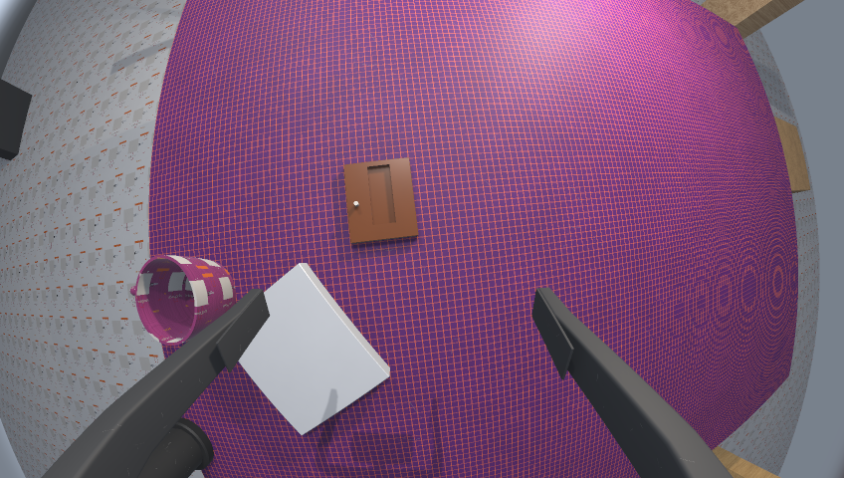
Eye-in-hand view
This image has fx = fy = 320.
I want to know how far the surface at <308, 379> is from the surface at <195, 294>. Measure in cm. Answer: 16
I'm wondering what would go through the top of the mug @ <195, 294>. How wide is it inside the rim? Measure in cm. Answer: 9
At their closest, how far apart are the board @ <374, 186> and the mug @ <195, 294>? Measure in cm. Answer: 17
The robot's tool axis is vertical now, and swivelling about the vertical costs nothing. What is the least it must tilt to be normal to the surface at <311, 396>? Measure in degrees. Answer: 0
